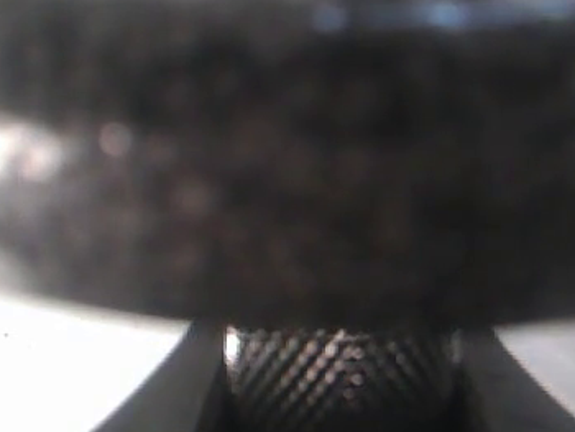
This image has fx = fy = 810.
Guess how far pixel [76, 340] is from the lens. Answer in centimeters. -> about 22.9 centimeters
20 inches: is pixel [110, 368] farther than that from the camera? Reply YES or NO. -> NO
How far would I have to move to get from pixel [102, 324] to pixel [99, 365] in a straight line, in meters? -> about 0.011 meters
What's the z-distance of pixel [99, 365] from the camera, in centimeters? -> about 22.7 centimeters
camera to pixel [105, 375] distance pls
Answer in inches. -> about 8.9 inches
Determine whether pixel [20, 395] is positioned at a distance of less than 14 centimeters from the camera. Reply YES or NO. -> NO
